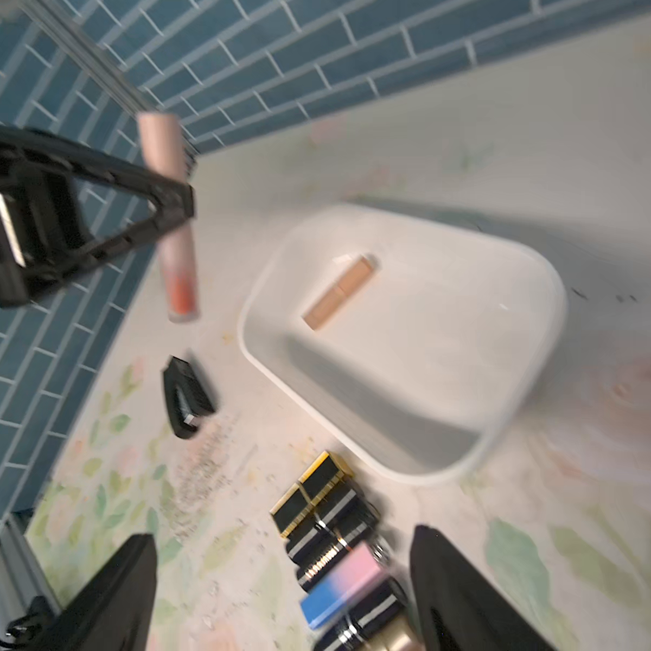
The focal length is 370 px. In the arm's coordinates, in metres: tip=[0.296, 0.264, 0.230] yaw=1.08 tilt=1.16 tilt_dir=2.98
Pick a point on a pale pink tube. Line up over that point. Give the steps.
Pale pink tube: pixel (158, 154)
Spot straight below the gripper: (468, 579)
Gap right in the image: about -0.043 m
Gap up in the image: about 0.153 m
Image right, in the arm's axes = (cos(yaw), sin(yaw)) = (cos(1.08), sin(1.08)) = (0.471, 0.882)
Image up, in the arm's axes = (-sin(yaw), cos(yaw)) = (-0.882, 0.471)
Move = gap right * image right + gap up * image up = -0.043 * (0.471, 0.882) + 0.153 * (-0.882, 0.471) = (-0.155, 0.034) m
Goal = tip + move = (0.296, 0.264) + (-0.155, 0.034) = (0.141, 0.298) m
Distance to move = sqrt((-0.155)^2 + 0.034^2) = 0.159 m
Lined up before moving (within 0.02 m)? 0.159 >= 0.02, so no
